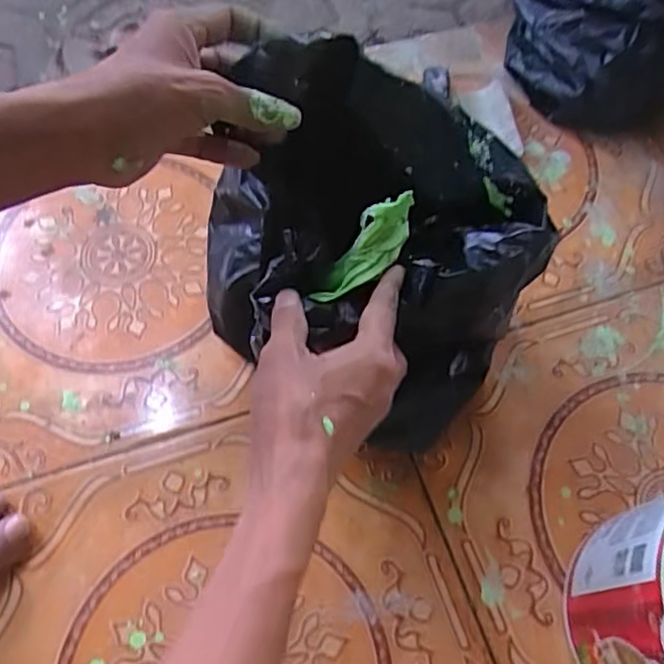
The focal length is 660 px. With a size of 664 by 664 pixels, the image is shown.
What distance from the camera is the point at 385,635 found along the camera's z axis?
0.510m

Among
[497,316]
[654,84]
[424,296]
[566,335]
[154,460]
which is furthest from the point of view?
[654,84]

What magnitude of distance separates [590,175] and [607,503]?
1.186ft

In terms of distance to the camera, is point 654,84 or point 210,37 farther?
point 654,84

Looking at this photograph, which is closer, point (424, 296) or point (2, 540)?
point (424, 296)

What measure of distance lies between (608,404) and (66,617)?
19.42 inches

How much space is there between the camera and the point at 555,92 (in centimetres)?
74.8

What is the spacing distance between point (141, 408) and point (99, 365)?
0.059 metres

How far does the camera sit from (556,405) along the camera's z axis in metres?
0.599

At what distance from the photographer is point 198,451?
22.39 inches

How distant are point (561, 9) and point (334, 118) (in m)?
0.470

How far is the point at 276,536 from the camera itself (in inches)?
10.99

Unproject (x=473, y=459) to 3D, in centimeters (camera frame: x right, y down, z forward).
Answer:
(12.3, 11.1, 57.2)

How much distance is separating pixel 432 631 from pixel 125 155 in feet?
1.350

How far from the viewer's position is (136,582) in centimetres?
51.9

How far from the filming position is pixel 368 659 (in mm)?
503

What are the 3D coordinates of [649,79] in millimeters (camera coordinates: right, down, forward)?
(341, -271, 705)

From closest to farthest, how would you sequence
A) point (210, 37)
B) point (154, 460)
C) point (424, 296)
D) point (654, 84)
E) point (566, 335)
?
1. point (210, 37)
2. point (424, 296)
3. point (154, 460)
4. point (566, 335)
5. point (654, 84)

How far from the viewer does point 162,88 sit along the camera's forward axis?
0.334m

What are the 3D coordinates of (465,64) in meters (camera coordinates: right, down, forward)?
(0.164, -0.328, 0.806)

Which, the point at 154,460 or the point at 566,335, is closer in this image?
the point at 154,460

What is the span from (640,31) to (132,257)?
57.8 centimetres

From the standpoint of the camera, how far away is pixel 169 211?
2.193ft
